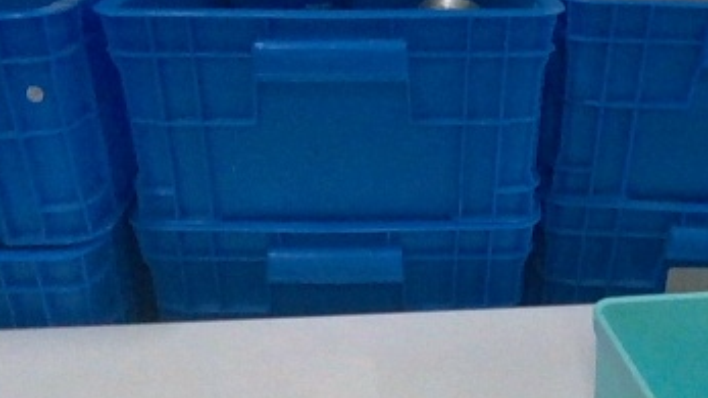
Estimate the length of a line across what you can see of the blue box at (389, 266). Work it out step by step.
Real size: about 29.0 cm
Edges: (152, 269), (523, 265)
Apparent size = sqrt((523 - 152)^2 + (269 - 265)^2) = 371 px
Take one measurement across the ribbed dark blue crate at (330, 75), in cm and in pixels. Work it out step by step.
Real size: about 28.9 cm
Edges: (124, 77), (542, 73)
Apparent size = sqrt((542 - 124)^2 + (77 - 73)^2) = 418 px
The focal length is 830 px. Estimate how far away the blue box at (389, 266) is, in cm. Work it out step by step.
Depth = focal length * real size / apparent size = 830 * 29.0 / 371 = 64.9 cm
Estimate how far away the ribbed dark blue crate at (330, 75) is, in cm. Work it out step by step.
Depth = focal length * real size / apparent size = 830 * 28.9 / 418 = 57.4 cm
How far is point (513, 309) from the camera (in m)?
0.62
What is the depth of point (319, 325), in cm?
59.7
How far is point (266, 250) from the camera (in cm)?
63.1
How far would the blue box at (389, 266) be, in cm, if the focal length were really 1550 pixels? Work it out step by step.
Depth = focal length * real size / apparent size = 1550 * 29.0 / 371 = 121.2 cm
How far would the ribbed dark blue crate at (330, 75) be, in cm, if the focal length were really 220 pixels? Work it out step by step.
Depth = focal length * real size / apparent size = 220 * 28.9 / 418 = 15.2 cm
